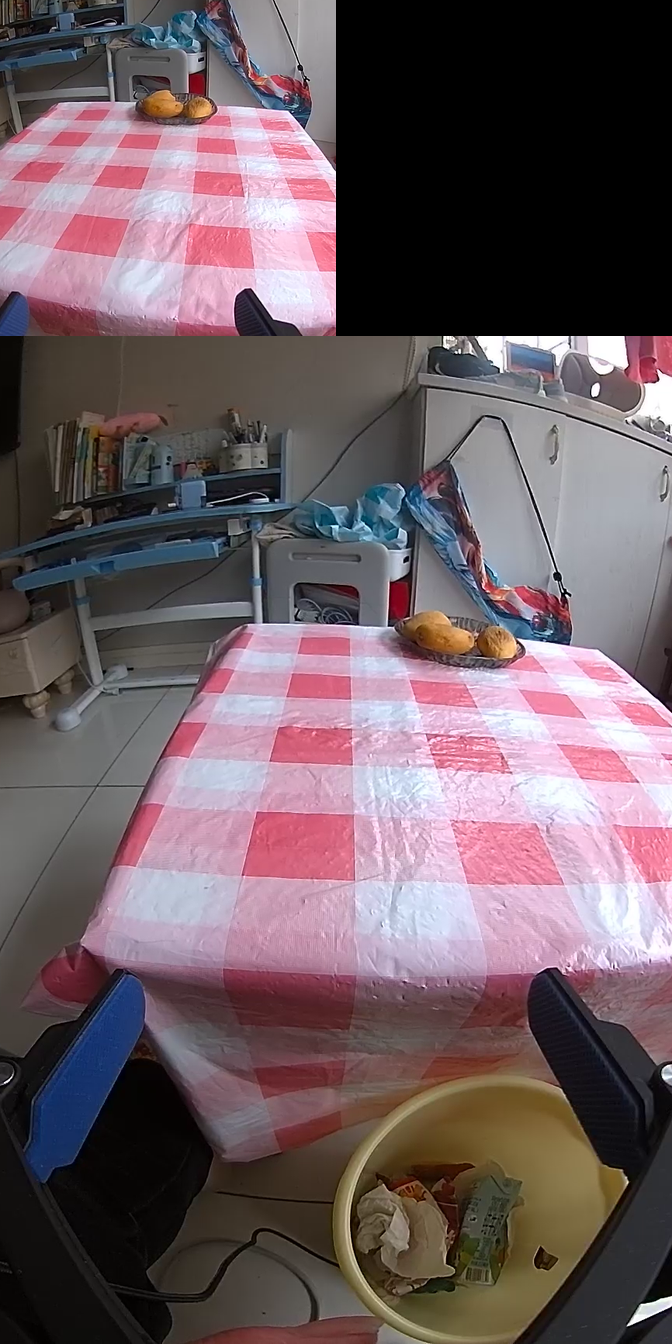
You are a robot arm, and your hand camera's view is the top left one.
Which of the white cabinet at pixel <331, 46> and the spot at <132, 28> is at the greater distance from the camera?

The spot at <132, 28>

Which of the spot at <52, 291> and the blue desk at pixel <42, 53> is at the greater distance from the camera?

The blue desk at pixel <42, 53>

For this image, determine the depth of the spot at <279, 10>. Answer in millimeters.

Approx. 1133 mm

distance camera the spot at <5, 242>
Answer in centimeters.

Approx. 24 cm

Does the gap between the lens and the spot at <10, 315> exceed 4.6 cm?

Yes

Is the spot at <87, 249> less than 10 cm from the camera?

No

